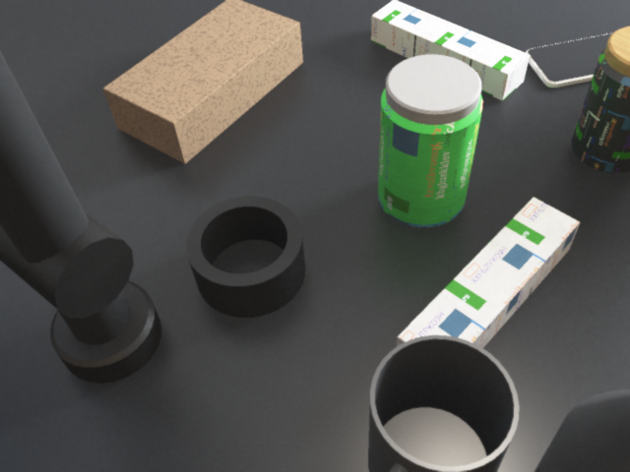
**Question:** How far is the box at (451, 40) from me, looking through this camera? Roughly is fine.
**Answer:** 761 millimetres

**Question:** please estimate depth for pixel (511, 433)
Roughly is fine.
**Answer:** 391 millimetres

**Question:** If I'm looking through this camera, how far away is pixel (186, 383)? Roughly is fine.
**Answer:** 542 millimetres

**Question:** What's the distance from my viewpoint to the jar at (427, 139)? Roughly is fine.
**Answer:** 542 millimetres

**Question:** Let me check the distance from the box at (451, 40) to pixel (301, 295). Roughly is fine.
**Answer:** 367 millimetres

